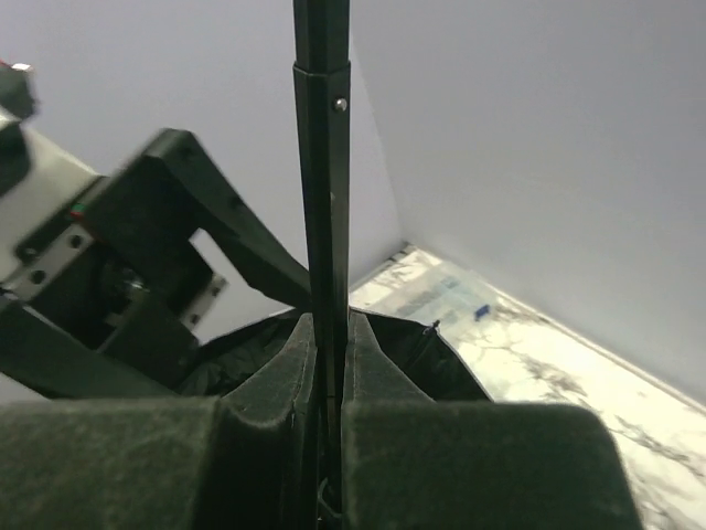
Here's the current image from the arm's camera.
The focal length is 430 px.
the point at <261, 432> camera distance: 1.7 in
d(the point at <607, 117>, the point at <106, 86>): 23.8 in
measured depth of the point at <31, 169>: 6.8 in
farther item, the point at <22, 356> vs the point at <106, 86>: The point at <106, 86>
